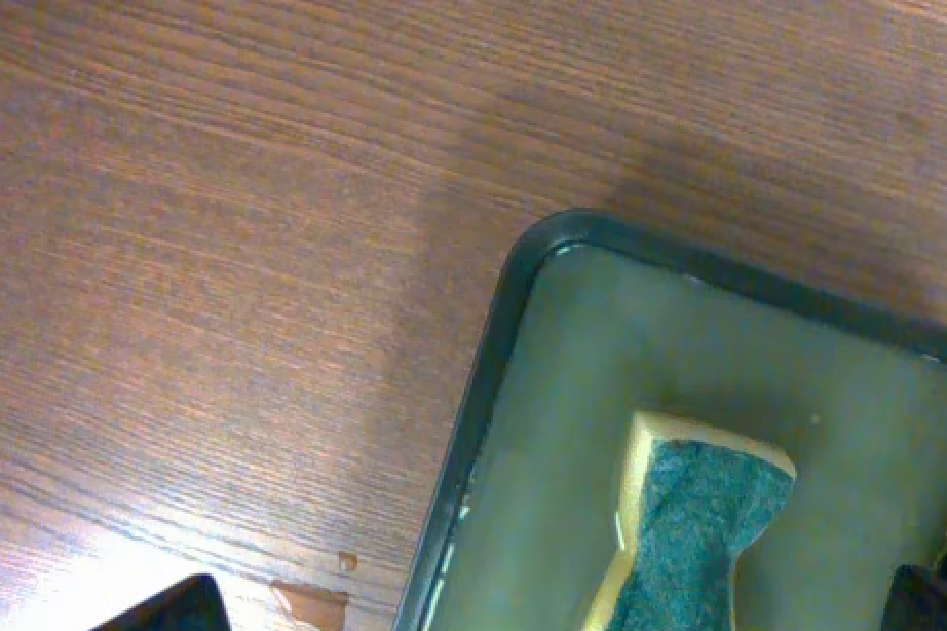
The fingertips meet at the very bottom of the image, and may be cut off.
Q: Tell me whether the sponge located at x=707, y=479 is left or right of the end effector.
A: right
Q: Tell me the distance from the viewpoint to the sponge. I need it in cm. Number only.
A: 21.7
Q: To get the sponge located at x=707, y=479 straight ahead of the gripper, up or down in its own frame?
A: down
